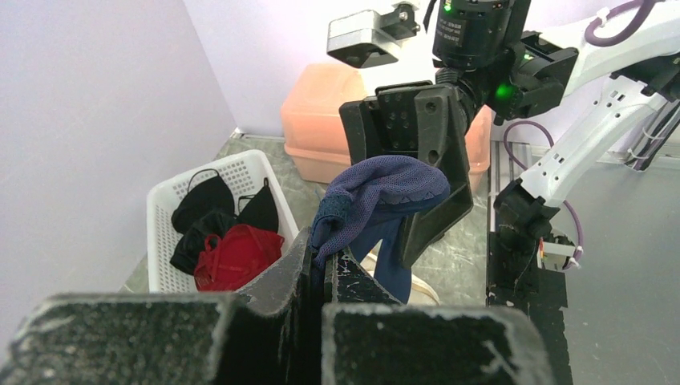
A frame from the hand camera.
1. Work out which of the spot at pixel <328, 151> and the spot at pixel <332, 256> is closer to the camera.
spot at pixel <332, 256>
2. Tell me: the spot at pixel <199, 186> or the spot at pixel <531, 47>, which is nearer the camera?
spot at pixel <531, 47>
3. Compared with the spot at pixel <491, 145>, is the spot at pixel <468, 51> closer to the camera? Reply YES or NO.
YES
4. Tell me how far into the scene the spot at pixel <286, 177> sits, measured from the camera. Answer in centimeters. Roughly is fine.
86
5. Distance from the spot at pixel <332, 256> to the spot at pixel <199, 186> (centimeters)? Roughly is fine.
73
